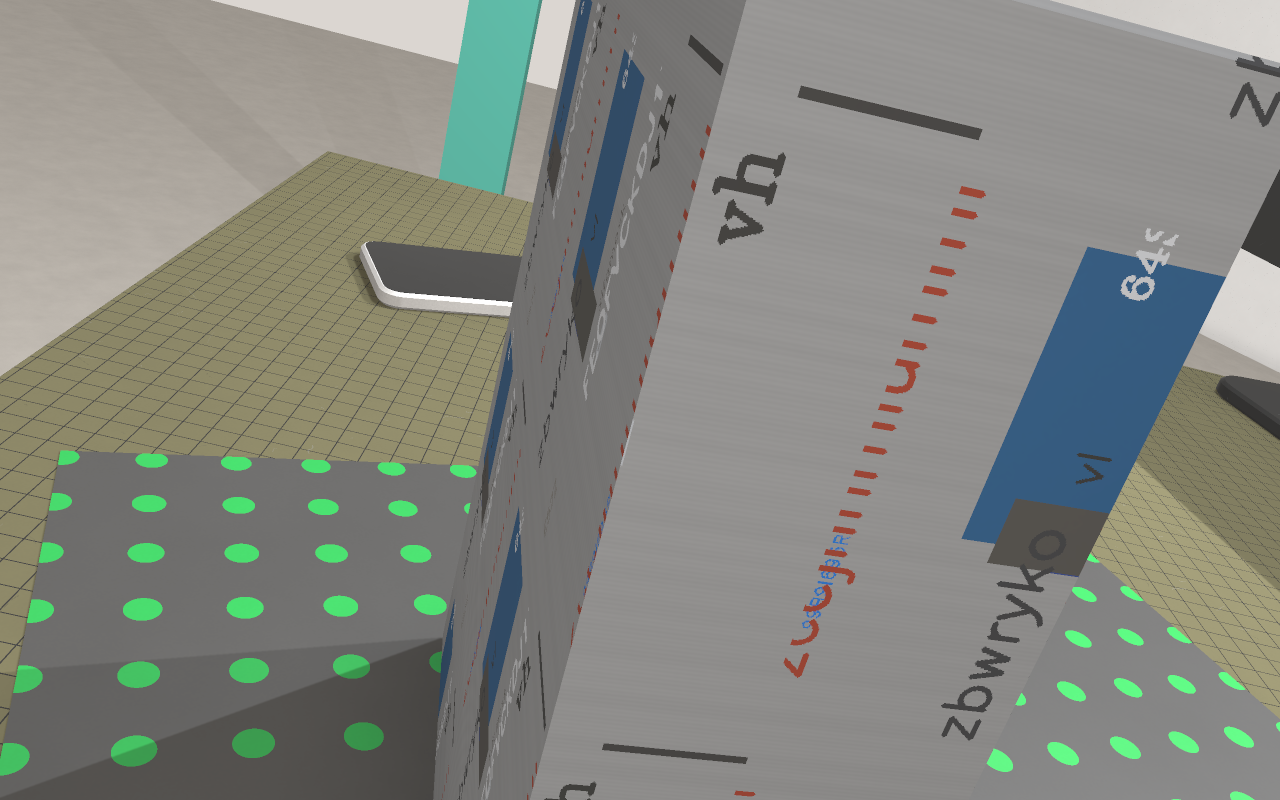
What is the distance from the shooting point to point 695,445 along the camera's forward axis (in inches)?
4.42

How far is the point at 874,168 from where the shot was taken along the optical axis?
0.333 ft

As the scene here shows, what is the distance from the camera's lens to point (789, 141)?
99 millimetres

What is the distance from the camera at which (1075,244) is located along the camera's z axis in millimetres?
108

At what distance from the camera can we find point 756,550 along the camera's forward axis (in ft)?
0.391

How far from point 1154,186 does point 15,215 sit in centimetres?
231.0

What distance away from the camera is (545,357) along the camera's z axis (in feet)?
0.610

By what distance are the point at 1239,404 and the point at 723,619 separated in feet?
2.216

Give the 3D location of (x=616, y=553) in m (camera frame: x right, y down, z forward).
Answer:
(-0.003, 0.016, 0.117)

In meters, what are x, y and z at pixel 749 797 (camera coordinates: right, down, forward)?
(0.014, 0.049, 0.136)

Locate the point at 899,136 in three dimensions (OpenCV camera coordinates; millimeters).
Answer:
(24, -24, 100)

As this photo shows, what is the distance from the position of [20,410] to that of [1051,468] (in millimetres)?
343

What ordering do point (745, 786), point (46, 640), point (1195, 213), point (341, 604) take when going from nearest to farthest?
point (1195, 213), point (745, 786), point (46, 640), point (341, 604)

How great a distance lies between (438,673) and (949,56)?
23.6 cm

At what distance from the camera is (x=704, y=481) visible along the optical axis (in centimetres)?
11.4

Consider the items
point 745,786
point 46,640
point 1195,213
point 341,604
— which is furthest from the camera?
point 341,604

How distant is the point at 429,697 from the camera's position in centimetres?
28.4

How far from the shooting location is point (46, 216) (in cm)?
207.5

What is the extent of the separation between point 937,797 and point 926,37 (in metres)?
0.094

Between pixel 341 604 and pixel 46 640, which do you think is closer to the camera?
pixel 46 640

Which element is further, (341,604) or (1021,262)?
(341,604)

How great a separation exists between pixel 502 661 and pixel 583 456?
5.6 cm

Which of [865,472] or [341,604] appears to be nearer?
[865,472]
